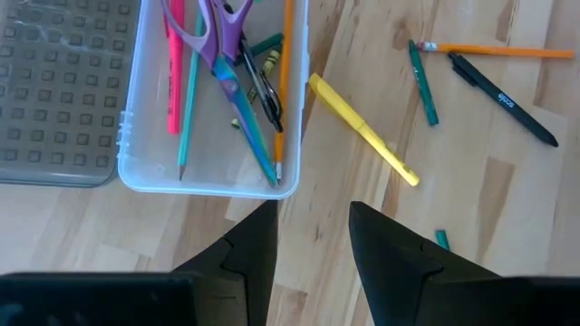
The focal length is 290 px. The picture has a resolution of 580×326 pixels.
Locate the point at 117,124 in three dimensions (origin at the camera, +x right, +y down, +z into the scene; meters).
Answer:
(-0.146, -0.034, 0.244)

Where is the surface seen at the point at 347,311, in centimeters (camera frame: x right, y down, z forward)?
(4.8, 12.6, 25.2)

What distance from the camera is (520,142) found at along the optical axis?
0.968ft

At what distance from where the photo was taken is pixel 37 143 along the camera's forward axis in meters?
0.233

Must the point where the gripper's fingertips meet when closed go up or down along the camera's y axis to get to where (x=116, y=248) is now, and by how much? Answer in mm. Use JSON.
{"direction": "down", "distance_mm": 48}

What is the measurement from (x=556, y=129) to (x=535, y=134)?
1.19 inches

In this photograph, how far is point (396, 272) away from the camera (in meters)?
0.071

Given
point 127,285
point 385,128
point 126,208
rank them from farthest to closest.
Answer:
1. point 385,128
2. point 126,208
3. point 127,285

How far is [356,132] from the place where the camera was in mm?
274

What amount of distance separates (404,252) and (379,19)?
0.286 m

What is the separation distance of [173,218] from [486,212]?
28.8cm

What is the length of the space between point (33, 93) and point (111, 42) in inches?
2.94

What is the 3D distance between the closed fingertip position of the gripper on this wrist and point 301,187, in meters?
0.151

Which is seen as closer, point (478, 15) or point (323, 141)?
point (323, 141)

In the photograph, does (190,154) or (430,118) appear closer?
(190,154)

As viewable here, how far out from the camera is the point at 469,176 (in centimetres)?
28.3

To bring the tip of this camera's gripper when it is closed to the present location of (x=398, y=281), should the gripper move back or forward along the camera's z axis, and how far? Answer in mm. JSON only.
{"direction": "back", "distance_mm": 40}

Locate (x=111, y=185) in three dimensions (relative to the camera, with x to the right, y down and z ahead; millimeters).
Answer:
(-149, 16, 240)

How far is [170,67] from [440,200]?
272 millimetres

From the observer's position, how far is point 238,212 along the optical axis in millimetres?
251

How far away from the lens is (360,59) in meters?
0.284

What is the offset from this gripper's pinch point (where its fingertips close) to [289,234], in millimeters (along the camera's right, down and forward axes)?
(-12, 41, 144)

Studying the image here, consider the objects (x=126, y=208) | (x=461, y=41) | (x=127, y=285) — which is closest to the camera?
(x=127, y=285)

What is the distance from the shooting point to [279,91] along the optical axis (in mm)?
266

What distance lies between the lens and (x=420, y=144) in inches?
11.05

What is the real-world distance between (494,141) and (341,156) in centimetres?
16.0
